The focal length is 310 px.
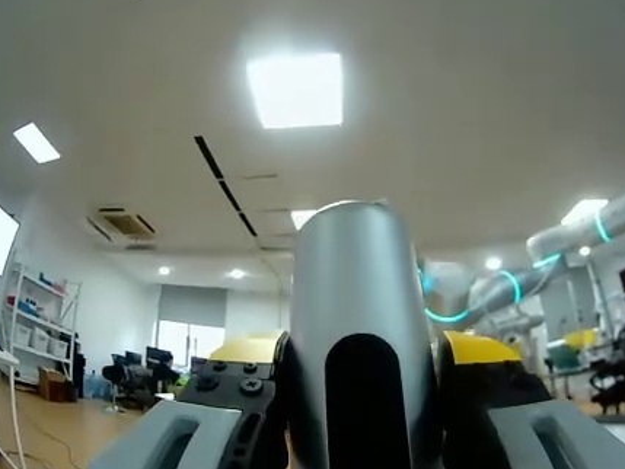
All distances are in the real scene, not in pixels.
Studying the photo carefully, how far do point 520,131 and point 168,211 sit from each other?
146.98 inches

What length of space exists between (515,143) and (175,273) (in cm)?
517.3

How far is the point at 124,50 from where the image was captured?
59.02 inches

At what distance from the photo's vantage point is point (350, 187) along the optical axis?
288.6 centimetres

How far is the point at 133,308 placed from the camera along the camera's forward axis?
491.7 cm

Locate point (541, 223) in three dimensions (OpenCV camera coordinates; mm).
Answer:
(3167, -80, 3460)

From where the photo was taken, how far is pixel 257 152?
2.462 metres

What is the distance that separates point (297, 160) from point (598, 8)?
2.623 m

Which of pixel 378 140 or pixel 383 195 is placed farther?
pixel 383 195

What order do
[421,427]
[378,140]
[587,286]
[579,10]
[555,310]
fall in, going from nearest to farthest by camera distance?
[421,427]
[579,10]
[378,140]
[587,286]
[555,310]

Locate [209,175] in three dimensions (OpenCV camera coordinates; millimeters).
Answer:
(-985, -524, 2753)

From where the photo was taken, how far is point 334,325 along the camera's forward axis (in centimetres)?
8.7

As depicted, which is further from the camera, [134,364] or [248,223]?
[134,364]

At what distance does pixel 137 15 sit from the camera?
128.9 cm

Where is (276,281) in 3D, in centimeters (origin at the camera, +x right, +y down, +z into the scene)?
(-61.4, 78.5, 507.0)

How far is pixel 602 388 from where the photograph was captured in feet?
4.326

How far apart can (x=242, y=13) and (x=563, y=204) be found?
410.4 cm

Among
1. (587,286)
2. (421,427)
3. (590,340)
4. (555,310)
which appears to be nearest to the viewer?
(421,427)

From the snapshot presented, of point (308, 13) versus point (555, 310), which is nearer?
point (308, 13)

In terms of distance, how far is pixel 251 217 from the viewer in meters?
3.454

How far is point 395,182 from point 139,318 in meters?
5.082

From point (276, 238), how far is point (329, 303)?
3858 mm

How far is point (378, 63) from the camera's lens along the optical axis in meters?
1.664
